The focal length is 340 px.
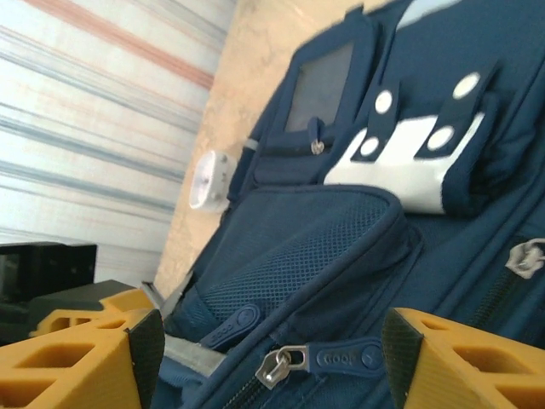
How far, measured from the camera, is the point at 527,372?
61 mm

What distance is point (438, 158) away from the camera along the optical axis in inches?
6.59

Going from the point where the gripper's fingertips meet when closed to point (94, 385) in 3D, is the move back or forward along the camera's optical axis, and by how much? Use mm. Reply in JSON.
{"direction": "back", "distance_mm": 32}

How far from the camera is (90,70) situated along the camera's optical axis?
620 mm

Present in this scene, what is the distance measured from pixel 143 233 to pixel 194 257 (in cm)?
21.4

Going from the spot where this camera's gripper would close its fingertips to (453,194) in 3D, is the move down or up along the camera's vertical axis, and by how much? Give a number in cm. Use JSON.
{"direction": "up", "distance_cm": 3.7}

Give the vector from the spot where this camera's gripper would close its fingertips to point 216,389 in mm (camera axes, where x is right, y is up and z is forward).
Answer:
(-19, -30, 19)

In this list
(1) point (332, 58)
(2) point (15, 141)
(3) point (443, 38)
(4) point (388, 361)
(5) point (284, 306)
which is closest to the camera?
(4) point (388, 361)

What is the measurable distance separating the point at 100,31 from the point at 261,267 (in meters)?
0.647

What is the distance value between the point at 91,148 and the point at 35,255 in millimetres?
499

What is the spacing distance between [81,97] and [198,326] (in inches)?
24.01

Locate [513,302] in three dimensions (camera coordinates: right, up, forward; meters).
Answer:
(0.092, -0.038, 0.126)

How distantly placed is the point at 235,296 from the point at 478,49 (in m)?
0.199

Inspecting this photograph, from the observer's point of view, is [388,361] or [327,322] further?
[327,322]

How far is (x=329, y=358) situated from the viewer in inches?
4.62

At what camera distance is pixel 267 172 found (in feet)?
1.165

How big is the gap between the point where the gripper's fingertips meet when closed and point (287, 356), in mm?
32

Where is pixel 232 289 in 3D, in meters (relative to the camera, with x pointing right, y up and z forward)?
(-0.019, -0.044, 0.169)

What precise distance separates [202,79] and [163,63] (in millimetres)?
88

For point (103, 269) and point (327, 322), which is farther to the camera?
point (103, 269)

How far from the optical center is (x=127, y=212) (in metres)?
0.703

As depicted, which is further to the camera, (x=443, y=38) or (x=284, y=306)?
(x=443, y=38)

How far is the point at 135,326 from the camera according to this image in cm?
7.8

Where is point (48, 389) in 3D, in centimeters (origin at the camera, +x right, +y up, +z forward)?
(-3.7, -3.1, 5.6)

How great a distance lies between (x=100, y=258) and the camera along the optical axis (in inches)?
27.27

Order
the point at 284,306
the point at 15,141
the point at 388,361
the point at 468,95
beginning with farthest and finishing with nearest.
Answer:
the point at 15,141 > the point at 468,95 > the point at 284,306 > the point at 388,361

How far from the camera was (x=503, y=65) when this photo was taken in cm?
17.8
